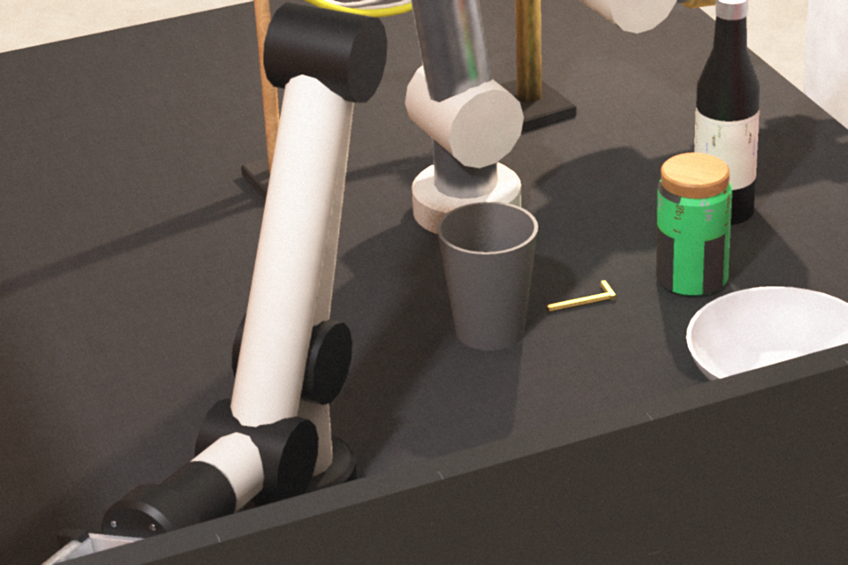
### Estimate the camera's range to point <244, 421>. No need to be exact.
approximately 1.7 m

### Work out how far the hex key at <585, 300> is from the camera's viewpoint. No need to be exact.
approximately 2.0 m

### For this image, determine the depth of the bottle at <730, 106>. No need to be exact.
approximately 2.1 m

